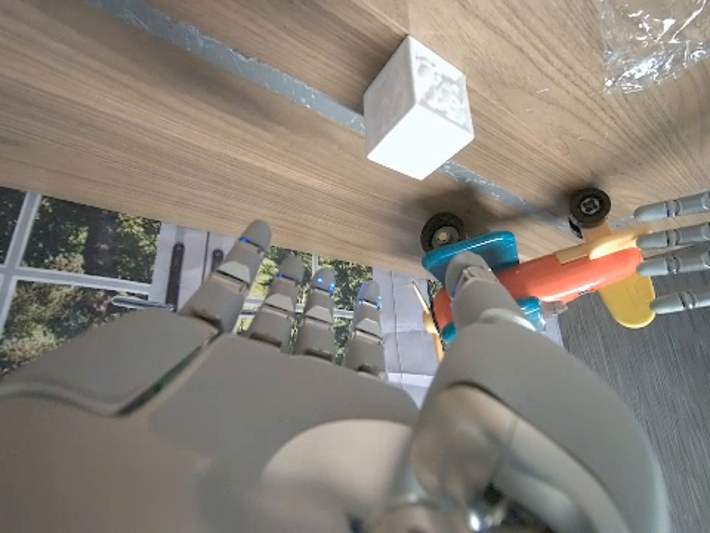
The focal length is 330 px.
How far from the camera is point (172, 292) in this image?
0.406 m

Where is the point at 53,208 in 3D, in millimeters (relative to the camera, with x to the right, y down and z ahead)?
(-326, -58, 372)

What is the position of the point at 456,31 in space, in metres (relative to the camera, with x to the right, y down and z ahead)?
(0.066, -0.139, 0.214)

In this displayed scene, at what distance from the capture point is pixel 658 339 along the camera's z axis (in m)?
1.433

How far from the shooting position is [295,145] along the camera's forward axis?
30.5 centimetres

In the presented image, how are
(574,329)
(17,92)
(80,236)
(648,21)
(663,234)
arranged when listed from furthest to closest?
(574,329) > (80,236) > (663,234) > (17,92) > (648,21)

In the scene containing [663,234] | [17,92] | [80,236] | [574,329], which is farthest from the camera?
[574,329]

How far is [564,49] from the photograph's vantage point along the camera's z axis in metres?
0.225

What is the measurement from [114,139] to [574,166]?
17.46 inches

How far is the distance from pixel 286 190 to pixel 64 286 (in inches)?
9.75

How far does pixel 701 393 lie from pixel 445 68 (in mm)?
1857

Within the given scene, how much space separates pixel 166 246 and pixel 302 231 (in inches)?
6.64

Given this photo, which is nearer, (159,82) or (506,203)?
(159,82)

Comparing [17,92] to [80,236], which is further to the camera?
[80,236]

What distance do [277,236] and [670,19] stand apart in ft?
1.381

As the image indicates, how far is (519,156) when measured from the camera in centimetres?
32.8

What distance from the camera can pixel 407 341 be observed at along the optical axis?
595mm

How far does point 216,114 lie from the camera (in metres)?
0.272

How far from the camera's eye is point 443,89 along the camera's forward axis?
0.724 ft

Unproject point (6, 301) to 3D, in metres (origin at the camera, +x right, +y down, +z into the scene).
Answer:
(-0.335, 0.032, 0.329)

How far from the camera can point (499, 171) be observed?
1.146ft

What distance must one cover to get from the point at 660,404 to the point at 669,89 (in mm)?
1742

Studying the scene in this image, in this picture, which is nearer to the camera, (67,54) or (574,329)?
(67,54)
